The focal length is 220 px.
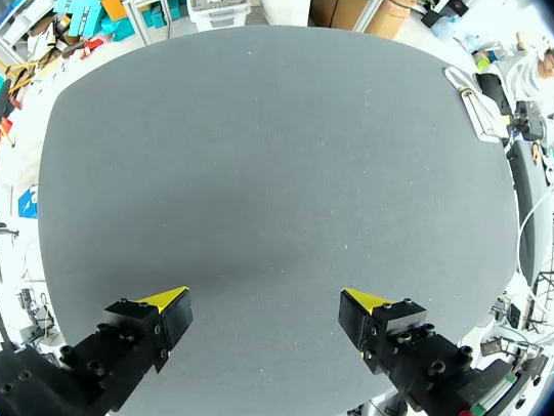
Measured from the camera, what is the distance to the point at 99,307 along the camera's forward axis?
203mm

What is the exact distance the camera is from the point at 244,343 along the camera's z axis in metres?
0.23

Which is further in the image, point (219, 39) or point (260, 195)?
point (219, 39)

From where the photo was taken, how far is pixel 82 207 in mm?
216

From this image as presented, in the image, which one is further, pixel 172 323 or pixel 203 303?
pixel 203 303

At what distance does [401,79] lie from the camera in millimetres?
322

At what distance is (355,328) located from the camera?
0.09m

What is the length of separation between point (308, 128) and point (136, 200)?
24.1 cm

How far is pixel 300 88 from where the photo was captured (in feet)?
0.92

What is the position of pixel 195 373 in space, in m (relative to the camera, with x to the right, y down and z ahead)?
(-0.107, 0.221, 0.212)

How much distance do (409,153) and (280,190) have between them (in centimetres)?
22.3

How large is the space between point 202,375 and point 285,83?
425 millimetres

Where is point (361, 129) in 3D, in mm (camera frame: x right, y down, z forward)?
(125, -115, 286)

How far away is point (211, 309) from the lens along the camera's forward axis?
0.750 ft

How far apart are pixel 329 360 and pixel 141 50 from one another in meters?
0.59

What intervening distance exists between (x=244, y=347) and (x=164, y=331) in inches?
7.67

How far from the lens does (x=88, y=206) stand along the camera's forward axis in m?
0.22

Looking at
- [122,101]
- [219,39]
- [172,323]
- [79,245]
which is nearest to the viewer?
[172,323]

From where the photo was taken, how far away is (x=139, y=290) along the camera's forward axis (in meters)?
0.22

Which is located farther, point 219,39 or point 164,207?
point 219,39

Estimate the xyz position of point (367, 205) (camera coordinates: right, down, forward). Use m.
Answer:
(0.120, -0.004, 0.271)

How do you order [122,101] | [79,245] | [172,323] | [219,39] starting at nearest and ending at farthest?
[172,323] → [79,245] → [122,101] → [219,39]

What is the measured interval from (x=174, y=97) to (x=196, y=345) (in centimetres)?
33.6
